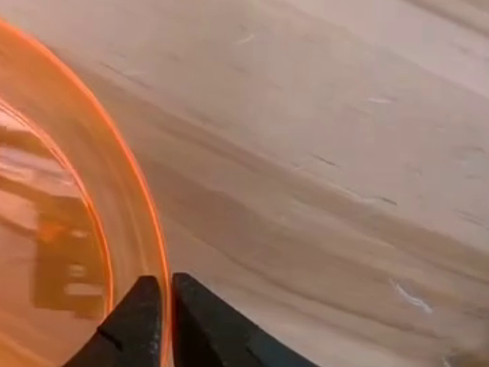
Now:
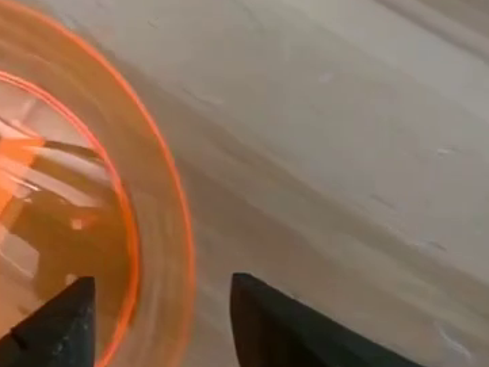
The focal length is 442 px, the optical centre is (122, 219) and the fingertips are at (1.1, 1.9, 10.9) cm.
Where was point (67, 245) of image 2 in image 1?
[34, 250]
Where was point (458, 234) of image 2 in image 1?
[406, 187]
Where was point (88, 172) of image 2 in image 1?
[46, 175]
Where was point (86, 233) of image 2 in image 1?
[51, 235]
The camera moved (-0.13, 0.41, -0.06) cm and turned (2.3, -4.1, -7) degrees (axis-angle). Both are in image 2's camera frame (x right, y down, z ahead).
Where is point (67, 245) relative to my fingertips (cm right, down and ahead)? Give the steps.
Same point in image 1: (34, 250)
Lens distortion: small
Corrected for the turn = (34, 250) rotated by (-2.3, 4.1, 7) degrees = (62, 258)
Parallax in y = 258 - 245 = 13 px
Pixels from centre = 258 - 219 = 39 px
Depth = (focal length * move down - pixels from centre * move ahead) / parallax = (442 * 0.41 - 39 * (-0.06)) / 13 = (181.22 - (-2.34)) / 13 = 183.56 / 13 = 14.1 cm
Right of the camera = (x - centre x) * depth / focal length = (67 - 122) * 14.1 / 442 = -1.8 cm
Down from the camera = (y - centre y) * depth / focal length = (245 - 219) * 14.1 / 442 = 0.8 cm
From the fingertips = (right, down, depth) - fingertips = (-1.8, 0.8, 14.1) - (1.1, 1.9, 10.9) = (-2.9, -1.1, 3.2) cm
Would the fingertips close on that exact spot? no
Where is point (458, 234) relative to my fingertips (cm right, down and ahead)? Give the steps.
Same point in image 1: (406, 187)
Lens distortion: small
Corrected for the turn = (406, 187) rotated by (-2.3, 4.1, 7) degrees = (453, 242)
Parallax in y = 242 - 234 = 8 px, too small to triangulate
Depth ~ 11.9 cm
Right of the camera ~ 9.2 cm
Down from the camera ~ 0.4 cm
From the fingertips = (right, down, depth) - fingertips = (9.2, 0.4, 11.9) - (1.1, 1.9, 10.9) = (8.1, -1.5, 1.0) cm
Would the fingertips close on that exact spot? no
